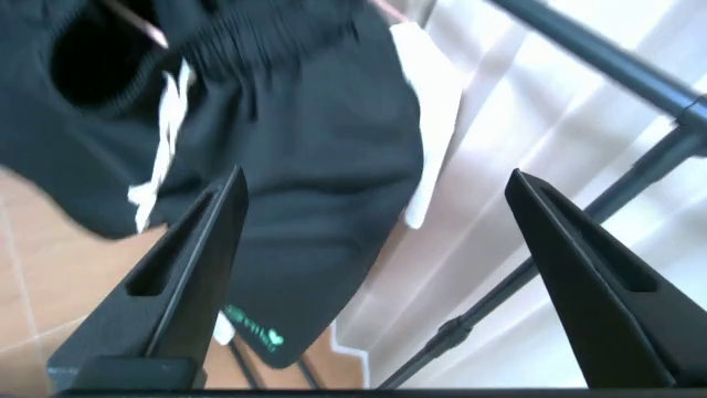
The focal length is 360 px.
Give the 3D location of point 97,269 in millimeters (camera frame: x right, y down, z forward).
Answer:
(-865, 247, 1198)

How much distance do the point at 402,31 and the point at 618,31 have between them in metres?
0.29

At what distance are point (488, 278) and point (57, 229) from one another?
140.7cm

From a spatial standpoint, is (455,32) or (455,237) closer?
(455,32)

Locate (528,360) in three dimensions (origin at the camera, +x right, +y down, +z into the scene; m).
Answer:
(0.376, 0.347, 0.743)

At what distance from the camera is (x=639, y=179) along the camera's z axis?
276 mm

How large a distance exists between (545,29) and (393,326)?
0.97 meters

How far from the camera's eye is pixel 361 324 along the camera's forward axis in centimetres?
117.3

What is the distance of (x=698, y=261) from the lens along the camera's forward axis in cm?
46.9

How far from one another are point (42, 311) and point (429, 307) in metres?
1.14

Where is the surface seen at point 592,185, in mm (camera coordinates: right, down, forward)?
(355, -17, 517)

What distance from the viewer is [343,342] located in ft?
4.18

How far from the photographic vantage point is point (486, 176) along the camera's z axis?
0.70m

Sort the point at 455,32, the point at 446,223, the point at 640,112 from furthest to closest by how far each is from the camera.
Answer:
the point at 446,223 → the point at 455,32 → the point at 640,112

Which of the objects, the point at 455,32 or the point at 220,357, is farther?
the point at 220,357

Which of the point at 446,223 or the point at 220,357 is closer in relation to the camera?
the point at 446,223

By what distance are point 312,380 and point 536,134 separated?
102.2 centimetres

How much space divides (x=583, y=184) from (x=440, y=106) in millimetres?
246

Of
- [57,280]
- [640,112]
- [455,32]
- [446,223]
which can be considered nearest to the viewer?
[640,112]

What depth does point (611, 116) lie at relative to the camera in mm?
495

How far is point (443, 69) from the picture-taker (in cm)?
54.9

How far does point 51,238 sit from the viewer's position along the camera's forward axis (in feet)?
3.95

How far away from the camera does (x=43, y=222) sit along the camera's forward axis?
1224 mm
